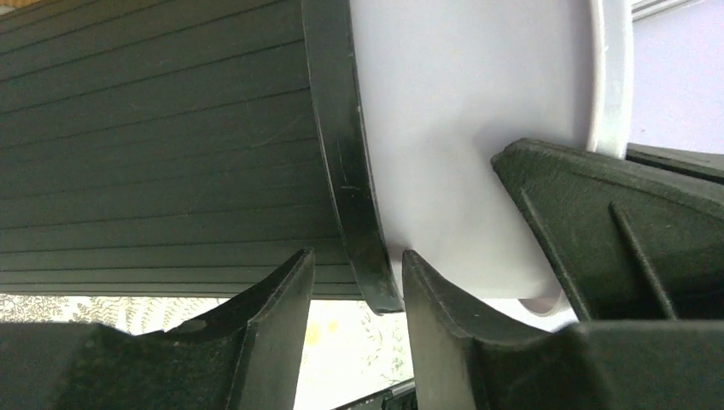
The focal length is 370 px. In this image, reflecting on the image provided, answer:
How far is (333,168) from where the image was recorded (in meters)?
0.12

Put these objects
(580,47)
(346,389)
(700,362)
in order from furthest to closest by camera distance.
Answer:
(346,389) → (580,47) → (700,362)

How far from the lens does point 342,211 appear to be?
0.13 meters

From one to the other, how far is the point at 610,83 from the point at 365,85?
6.8 cm

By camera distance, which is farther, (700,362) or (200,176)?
(200,176)

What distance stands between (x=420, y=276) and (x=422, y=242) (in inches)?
0.97

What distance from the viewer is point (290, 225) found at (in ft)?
0.50

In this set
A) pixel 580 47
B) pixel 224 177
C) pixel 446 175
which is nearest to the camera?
pixel 580 47

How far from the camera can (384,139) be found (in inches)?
4.73

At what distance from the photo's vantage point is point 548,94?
105 mm

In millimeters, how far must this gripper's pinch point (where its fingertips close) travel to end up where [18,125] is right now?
182

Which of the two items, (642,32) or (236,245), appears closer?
(236,245)

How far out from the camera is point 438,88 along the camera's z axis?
0.367ft

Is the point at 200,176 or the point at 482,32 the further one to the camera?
the point at 200,176

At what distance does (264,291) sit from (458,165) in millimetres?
71

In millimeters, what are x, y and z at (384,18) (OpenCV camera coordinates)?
(6, -58, 111)

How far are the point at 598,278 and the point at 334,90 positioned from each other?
106 mm

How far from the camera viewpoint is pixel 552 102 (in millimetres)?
105

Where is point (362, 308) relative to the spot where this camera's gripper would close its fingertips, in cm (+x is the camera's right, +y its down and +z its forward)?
(0.0, 14.5, 45.3)

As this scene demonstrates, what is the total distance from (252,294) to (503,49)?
3.82 inches

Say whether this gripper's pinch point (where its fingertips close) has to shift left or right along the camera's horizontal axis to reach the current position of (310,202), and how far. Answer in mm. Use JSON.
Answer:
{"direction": "left", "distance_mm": 19}

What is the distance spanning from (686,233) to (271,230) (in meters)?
0.14

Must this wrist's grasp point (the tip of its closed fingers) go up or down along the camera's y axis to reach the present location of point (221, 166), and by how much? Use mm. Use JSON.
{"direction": "up", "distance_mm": 36}

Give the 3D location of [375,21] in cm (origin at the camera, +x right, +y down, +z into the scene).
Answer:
(0.3, -5.8, 11.2)

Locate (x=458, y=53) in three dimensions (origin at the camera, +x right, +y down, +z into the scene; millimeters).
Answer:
(28, -46, 108)

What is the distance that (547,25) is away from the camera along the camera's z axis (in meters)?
0.10

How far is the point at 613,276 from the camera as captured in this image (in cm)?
11.9
